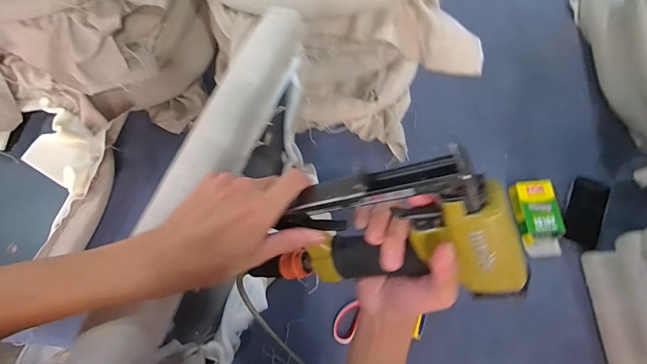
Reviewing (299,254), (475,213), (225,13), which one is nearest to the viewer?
(475,213)

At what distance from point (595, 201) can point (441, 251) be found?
79.1cm

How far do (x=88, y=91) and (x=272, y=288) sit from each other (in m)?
0.557

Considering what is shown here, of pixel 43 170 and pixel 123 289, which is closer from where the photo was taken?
pixel 123 289

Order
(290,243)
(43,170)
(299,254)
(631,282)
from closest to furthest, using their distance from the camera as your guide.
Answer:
(290,243) < (299,254) < (631,282) < (43,170)

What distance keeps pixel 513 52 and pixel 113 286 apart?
3.267 feet

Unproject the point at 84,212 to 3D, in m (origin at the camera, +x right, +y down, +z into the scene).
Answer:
(-0.510, 0.065, 0.728)

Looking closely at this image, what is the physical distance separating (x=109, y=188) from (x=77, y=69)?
0.259 m

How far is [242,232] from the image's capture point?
26.6 centimetres

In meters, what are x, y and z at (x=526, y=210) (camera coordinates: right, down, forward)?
(0.427, 0.063, 0.780)

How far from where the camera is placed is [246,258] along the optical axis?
27.7 centimetres

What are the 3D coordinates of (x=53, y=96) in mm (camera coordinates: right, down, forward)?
(-600, -188, 767)

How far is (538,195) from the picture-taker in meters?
0.788

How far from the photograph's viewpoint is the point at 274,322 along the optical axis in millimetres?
711

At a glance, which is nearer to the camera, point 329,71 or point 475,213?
point 475,213

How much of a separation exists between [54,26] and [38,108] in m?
0.291

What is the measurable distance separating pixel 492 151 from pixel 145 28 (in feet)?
2.725

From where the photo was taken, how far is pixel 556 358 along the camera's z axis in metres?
0.716

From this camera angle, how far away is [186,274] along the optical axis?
0.261 m

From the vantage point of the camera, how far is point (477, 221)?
0.801 feet

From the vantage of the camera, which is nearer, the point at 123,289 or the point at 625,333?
the point at 123,289

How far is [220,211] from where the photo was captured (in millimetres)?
268

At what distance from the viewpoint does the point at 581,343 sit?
2.316 feet
